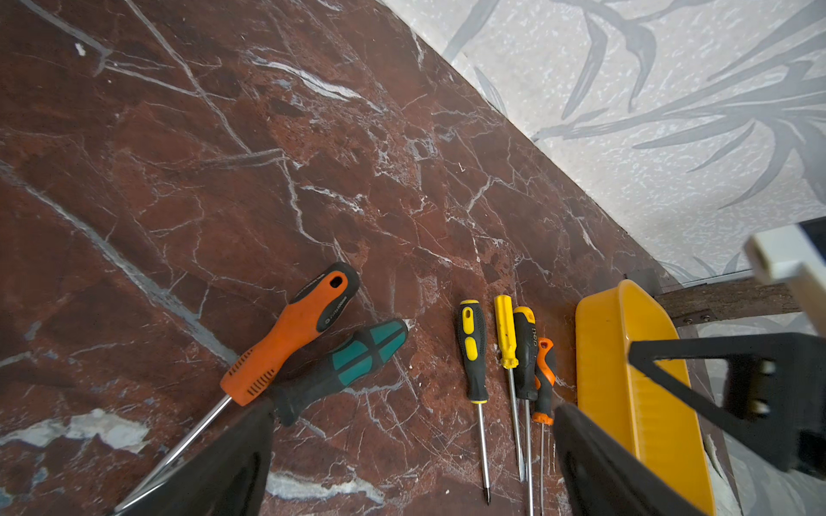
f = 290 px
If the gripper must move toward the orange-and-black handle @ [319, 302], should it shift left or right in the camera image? Left.
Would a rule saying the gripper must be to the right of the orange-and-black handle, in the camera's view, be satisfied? Yes.
